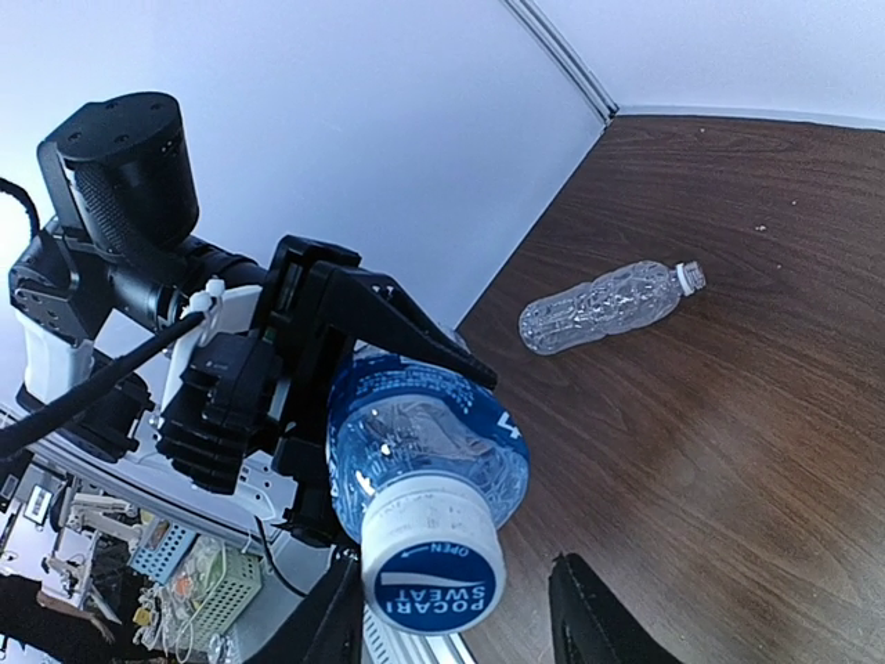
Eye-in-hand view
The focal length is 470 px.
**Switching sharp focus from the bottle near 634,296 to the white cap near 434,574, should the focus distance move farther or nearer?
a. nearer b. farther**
a

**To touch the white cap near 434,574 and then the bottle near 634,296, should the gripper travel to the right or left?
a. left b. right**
b

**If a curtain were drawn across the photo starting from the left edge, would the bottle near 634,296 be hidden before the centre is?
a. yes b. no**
b

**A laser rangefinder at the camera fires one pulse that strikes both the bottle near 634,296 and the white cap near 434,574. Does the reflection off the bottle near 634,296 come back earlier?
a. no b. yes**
a

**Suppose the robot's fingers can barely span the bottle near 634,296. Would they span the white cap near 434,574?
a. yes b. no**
a

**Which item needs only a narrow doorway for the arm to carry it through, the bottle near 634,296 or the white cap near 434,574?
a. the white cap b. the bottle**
a

